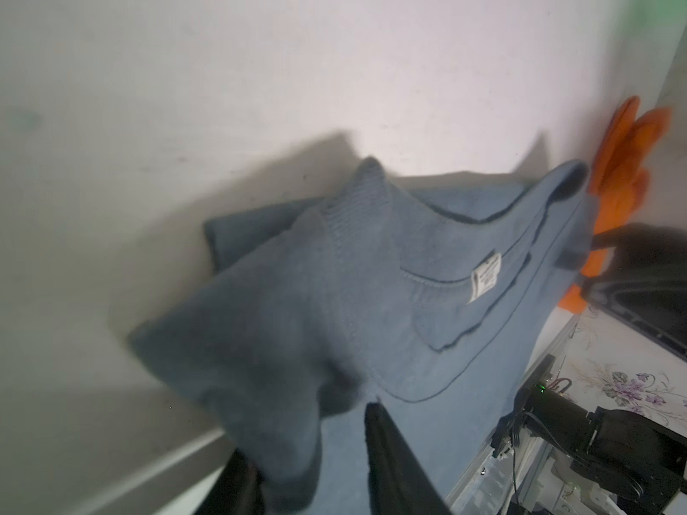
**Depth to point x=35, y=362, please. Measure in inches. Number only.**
1.9

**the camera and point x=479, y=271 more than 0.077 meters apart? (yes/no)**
Yes.

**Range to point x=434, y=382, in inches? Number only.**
5.6

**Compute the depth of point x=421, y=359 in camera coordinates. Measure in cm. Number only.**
12.4

